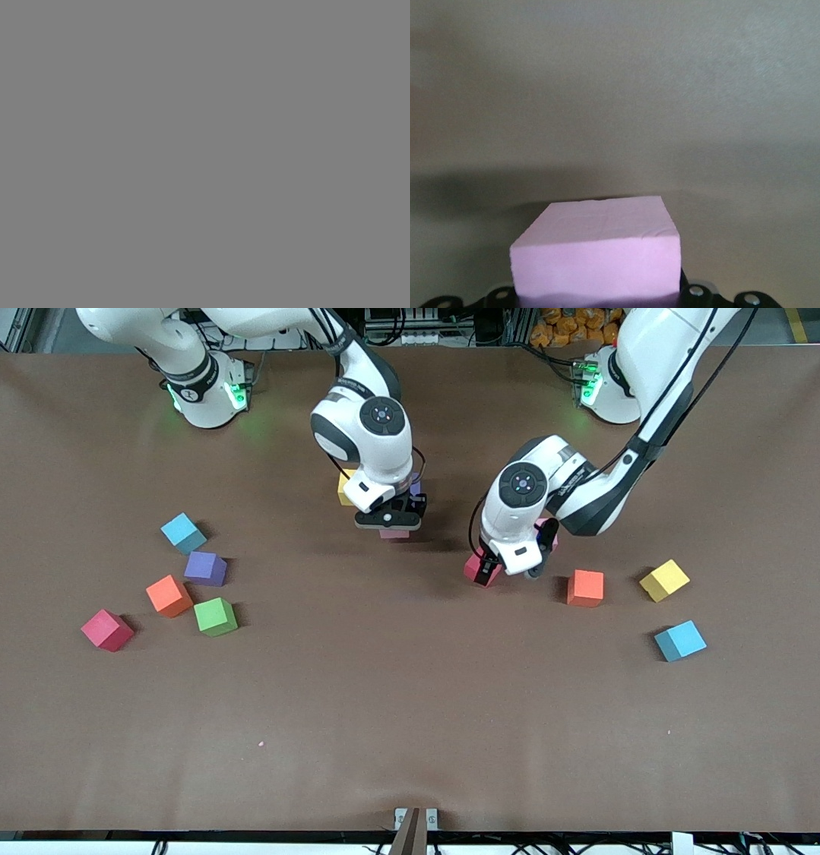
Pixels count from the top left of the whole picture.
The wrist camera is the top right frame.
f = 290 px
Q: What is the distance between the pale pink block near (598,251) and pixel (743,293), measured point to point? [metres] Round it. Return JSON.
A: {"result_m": 0.06}
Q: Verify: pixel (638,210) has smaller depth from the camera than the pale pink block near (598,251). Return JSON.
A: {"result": false}
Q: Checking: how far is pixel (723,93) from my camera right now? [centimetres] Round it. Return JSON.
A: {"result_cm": 20}
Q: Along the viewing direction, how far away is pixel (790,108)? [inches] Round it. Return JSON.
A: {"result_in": 8}
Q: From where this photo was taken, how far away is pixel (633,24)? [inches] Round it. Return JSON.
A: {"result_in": 8}
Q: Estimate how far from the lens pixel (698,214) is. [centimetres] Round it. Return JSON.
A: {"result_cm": 21}
